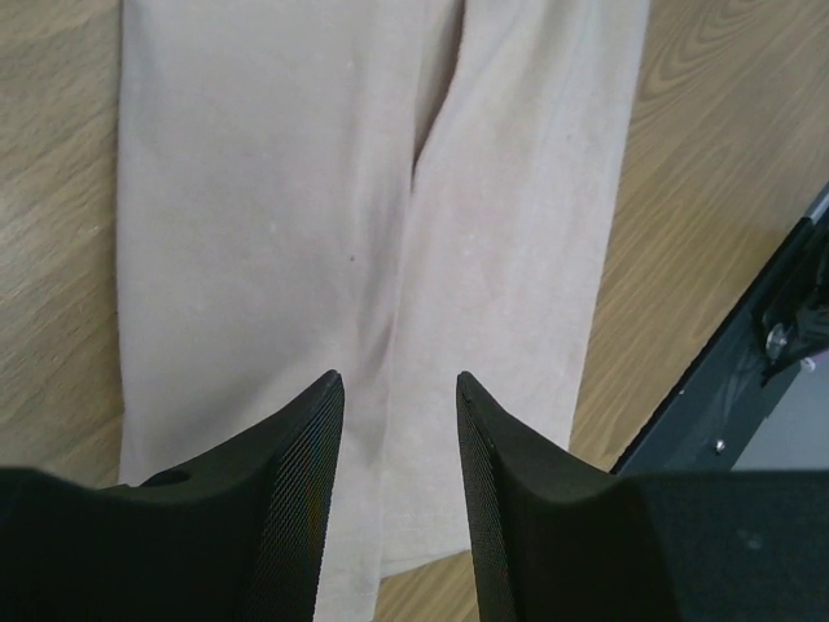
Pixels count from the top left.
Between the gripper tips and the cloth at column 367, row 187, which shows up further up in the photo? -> The cloth at column 367, row 187
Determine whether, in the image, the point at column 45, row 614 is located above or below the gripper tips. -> Below
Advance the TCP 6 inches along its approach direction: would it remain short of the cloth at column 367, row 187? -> No
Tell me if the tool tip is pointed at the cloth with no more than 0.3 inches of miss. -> No
